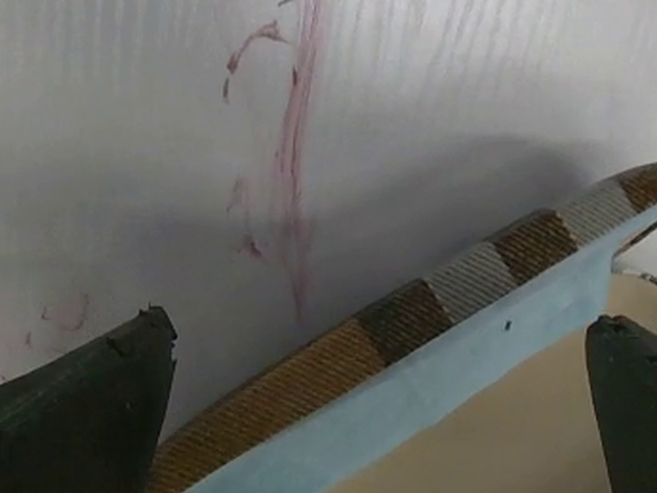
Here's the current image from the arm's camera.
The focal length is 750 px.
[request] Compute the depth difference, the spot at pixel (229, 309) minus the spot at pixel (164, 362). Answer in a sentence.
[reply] It's 4.0 cm farther away.
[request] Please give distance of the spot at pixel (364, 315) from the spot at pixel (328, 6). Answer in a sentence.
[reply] It comes to 7.4 cm.
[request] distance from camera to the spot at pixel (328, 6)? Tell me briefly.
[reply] About 17.5 cm.
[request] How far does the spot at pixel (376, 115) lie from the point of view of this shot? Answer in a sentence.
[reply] The depth is 18.8 cm.
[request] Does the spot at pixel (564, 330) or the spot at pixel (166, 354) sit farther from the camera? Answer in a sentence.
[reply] The spot at pixel (564, 330) is further away.
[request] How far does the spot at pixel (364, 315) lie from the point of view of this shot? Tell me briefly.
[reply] 15.3 cm from the camera.
